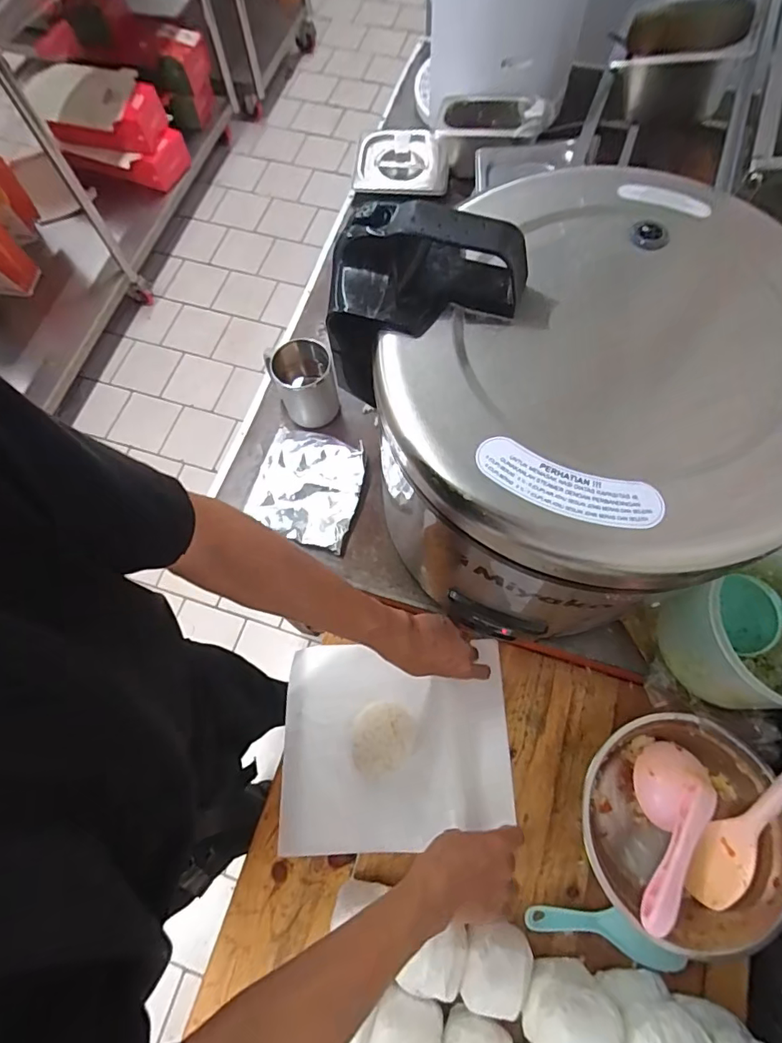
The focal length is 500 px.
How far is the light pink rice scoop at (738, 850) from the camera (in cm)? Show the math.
Opposite edges: (781, 774), (721, 911)
Actual size ~ 17.0 cm
Apparent size = sqrt((781 - 721)**2 + (911 - 774)**2) = 150 px
Distance = focal length * actual size / apparent size = 500 * 17.0 / 150 = 56.7 cm
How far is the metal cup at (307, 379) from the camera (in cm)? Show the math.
Opposite edges: (288, 341), (326, 426)
Actual size ~ 13.7 cm
Apparent size = sqrt((326 - 288)**2 + (426 - 341)**2) = 93 px
Distance = focal length * actual size / apparent size = 500 * 13.7 / 93 = 73.7 cm
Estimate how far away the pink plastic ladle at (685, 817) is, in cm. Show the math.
Opposite edges: (658, 741), (666, 936)
Actual size ~ 21.8 cm
Apparent size = sqrt((666 - 658)**2 + (936 - 741)**2) = 195 px
Distance = focal length * actual size / apparent size = 500 * 21.8 / 195 = 55.9 cm
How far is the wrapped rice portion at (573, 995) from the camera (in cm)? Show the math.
Opposite edges: (521, 1020), (623, 1020)
Actual size ~ 10.6 cm
Apparent size = 623 - 521 = 102 px
Distance = focal length * actual size / apparent size = 500 * 10.6 / 102 = 52.0 cm
